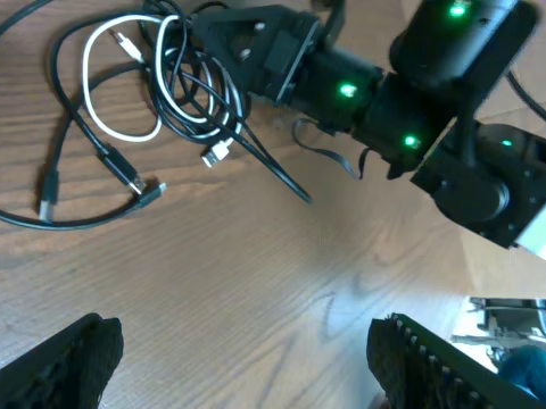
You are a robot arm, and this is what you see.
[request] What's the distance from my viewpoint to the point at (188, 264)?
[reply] 31.4 cm
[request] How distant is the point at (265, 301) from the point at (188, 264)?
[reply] 10.3 cm
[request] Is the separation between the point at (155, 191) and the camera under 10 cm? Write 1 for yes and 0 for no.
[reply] 0
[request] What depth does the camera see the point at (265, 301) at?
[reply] 37.9 cm
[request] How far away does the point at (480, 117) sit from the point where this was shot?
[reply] 78.9 cm
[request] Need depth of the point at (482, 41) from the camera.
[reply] 23.1 cm
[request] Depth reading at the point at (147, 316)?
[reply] 28.0 cm
